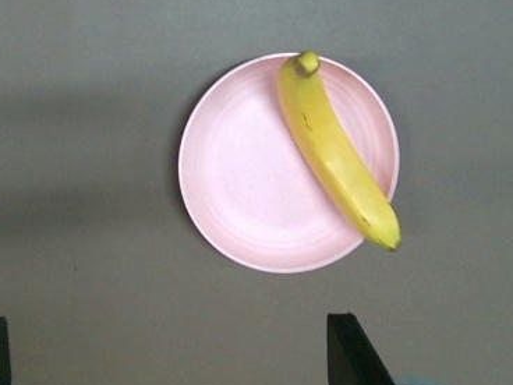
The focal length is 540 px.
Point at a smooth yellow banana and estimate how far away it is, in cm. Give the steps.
Location: (326, 147)
Edge pixels: (287, 59), (377, 243)
Size in the image = √((377 − 287)² + (243 − 59)²) = 205 px
Real size ≈ 17.3 cm
Distance from the camera = focal length × real size ÷ size in the image = 540 × 17.3 ÷ 205 = 45.6 cm
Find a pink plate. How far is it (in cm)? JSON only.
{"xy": [254, 198], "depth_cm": 49.4}
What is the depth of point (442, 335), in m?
0.536
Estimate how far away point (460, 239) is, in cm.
52.3
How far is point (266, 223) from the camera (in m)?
0.499
